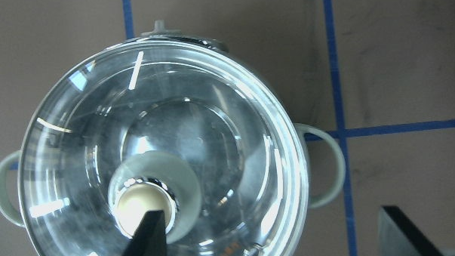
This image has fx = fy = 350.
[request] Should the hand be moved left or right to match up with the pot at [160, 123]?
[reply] Left
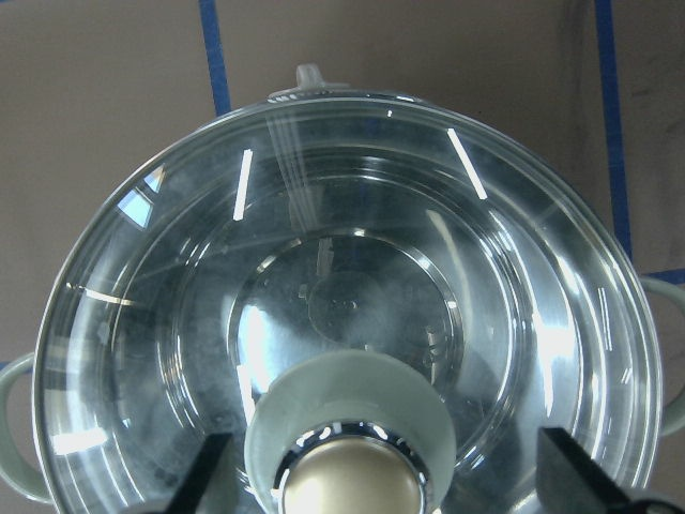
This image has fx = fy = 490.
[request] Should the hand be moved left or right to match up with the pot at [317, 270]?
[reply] Left
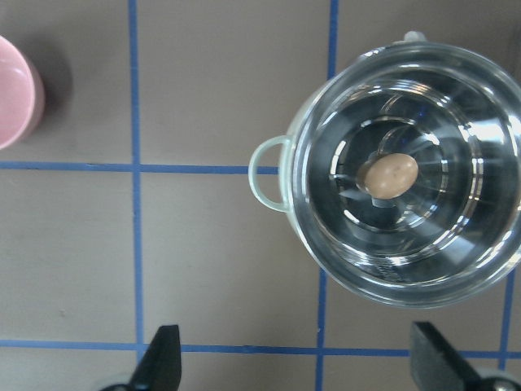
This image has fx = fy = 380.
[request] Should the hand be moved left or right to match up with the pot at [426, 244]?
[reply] Right
